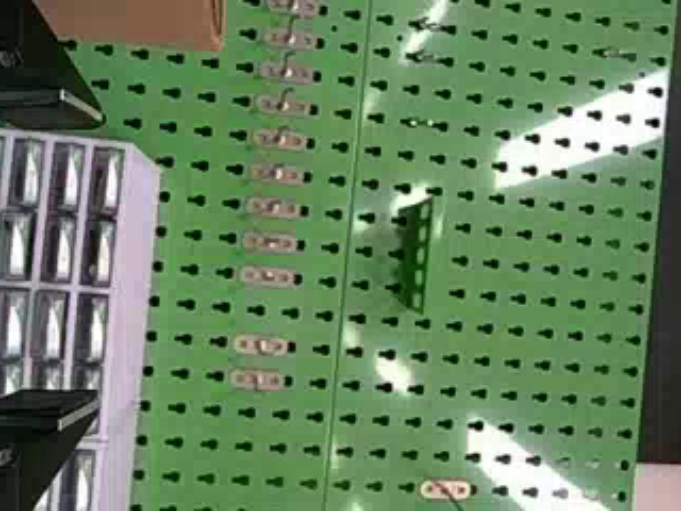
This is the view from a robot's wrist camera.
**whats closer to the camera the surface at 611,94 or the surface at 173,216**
surface at 173,216

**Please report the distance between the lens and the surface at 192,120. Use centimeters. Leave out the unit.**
72.2

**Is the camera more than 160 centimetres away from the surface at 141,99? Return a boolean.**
False

